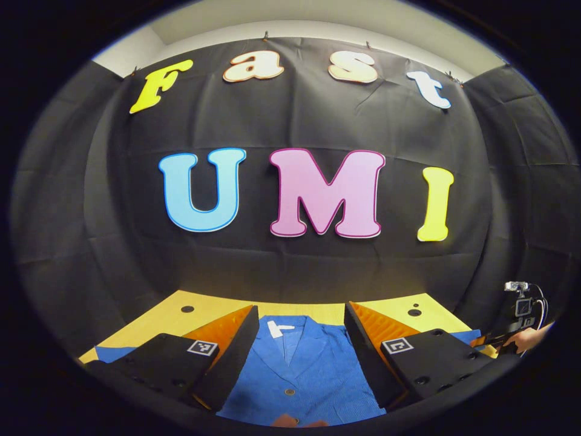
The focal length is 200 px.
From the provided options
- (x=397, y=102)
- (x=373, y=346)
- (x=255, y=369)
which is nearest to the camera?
(x=373, y=346)

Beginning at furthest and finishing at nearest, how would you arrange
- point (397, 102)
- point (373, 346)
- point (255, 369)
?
point (397, 102) > point (255, 369) > point (373, 346)

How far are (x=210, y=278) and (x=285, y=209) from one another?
439 millimetres

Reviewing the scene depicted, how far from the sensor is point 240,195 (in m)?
0.615

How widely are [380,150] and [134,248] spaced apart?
1084mm

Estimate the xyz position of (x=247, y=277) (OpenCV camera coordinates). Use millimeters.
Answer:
(-165, 253, 685)

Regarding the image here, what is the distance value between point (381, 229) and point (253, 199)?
17.78 inches

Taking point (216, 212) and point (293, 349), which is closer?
point (293, 349)

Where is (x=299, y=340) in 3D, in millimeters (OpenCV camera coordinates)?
(24, 413, 472)

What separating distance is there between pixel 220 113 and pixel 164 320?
85.1 cm

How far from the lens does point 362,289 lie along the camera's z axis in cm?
68.3

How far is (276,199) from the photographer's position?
2.013 feet

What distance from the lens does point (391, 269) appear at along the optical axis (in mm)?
660

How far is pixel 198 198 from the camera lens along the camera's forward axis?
0.621 meters

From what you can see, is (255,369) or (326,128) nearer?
(255,369)

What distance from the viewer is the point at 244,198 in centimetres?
61.7

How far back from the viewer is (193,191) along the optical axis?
0.615 meters

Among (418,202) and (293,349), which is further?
(418,202)

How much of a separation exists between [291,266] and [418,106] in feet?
2.823

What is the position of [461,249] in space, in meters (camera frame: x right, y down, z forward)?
(0.735, 0.145, 0.582)

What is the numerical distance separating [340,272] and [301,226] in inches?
9.82

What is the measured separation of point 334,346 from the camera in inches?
16.76

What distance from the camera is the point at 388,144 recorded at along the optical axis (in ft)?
1.816
